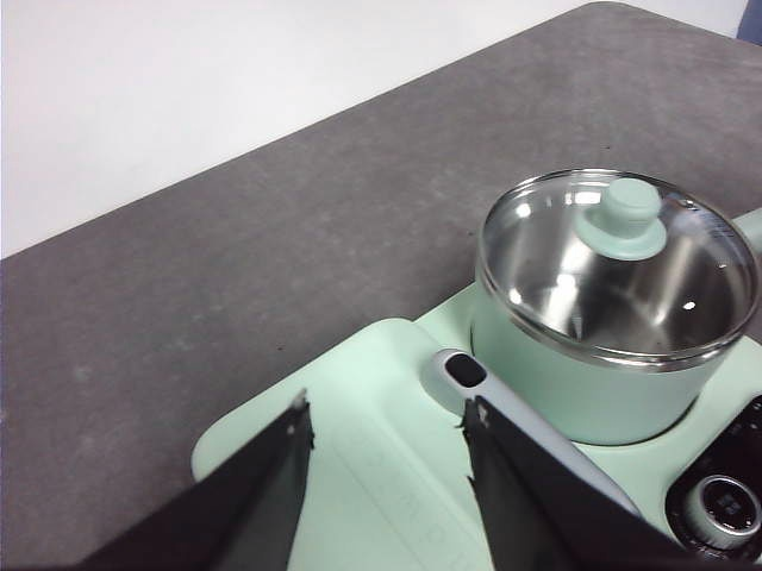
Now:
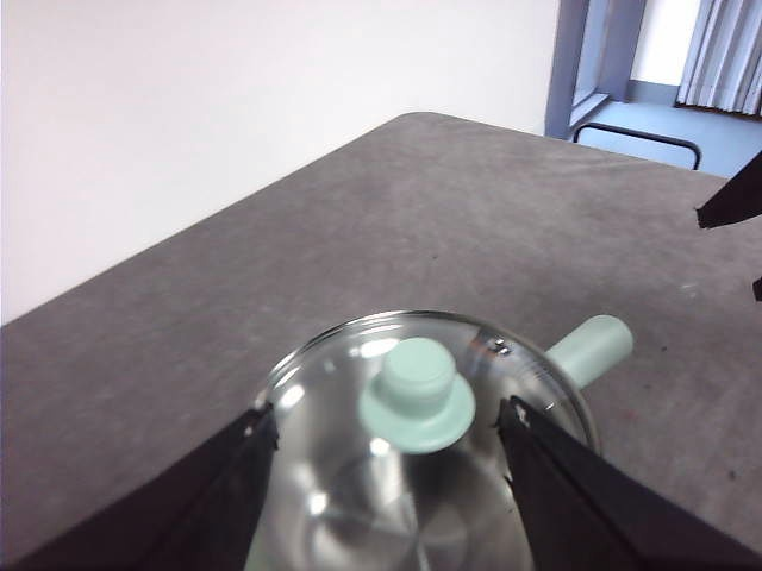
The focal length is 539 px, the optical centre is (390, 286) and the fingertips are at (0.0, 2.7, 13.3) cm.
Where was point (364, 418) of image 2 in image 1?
[577, 233]
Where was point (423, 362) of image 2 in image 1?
[637, 194]
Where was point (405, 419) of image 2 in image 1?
[611, 236]
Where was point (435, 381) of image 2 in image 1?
[645, 208]
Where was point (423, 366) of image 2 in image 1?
[637, 197]
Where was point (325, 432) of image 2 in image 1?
[532, 256]
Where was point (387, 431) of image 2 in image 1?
[596, 241]
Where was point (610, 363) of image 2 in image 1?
out of view
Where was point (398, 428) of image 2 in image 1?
[604, 240]
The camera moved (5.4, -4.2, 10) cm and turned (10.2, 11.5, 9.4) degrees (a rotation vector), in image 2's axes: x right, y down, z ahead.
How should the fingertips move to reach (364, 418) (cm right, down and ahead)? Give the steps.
In image 1: (577, 233)
Lens distortion: small
Without the rotation = (577, 233) rotated by (-10.2, -11.5, -9.4) degrees = (459, 310)
Parallax in y = 310 - 418 = -108 px
Pixels from centre = 310 - 286 = 24 px
Depth = (focal length * move down - pixels from centre * move ahead) / parallax = (539 * (-4.2) - 24 * 10) / (-108) = (-2263.8 - 240) / (-108) = -2503.8 / (-108) = 23.2 cm
Right of the camera = (x - centre x) * depth / focal length = (364 - 390) * 23.2 / 539 = -1.1 cm
Down from the camera = (y - centre y) * depth / focal length = (418 - 286) * 23.2 / 539 = 5.7 cm
From the fingertips = (right, down, depth) - fingertips = (-1.1, 5.7, 23.2) - (0.0, 2.7, 13.3) = (-1.1, 3.0, 9.9) cm
Between the fingers? no
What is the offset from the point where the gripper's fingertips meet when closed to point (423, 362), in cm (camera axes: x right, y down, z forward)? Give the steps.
In image 1: (637, 194)
Lens distortion: small
Without the rotation = (637, 194) rotated by (-10.2, -11.5, -9.4) degrees = (504, 266)
Parallax in y = 266 - 362 = -96 px
Pixels from centre = 266 - 286 = -20 px
Depth = (focal length * move down - pixels from centre * move ahead) / parallax = (539 * (-4.2) - (-20) * 10) / (-96) = (-2263.8 - (-200)) / (-96) = -2063.8 / (-96) = 21.5 cm
Right of the camera = (x - centre x) * depth / focal length = (423 - 390) * 21.5 / 539 = 1.3 cm
Down from the camera = (y - centre y) * depth / focal length = (362 - 286) * 21.5 / 539 = 3.0 cm
From the fingertips = (right, down, depth) - fingertips = (1.3, 3.0, 21.5) - (0.0, 2.7, 13.3) = (1.3, 0.3, 8.2) cm
Between the fingers? no
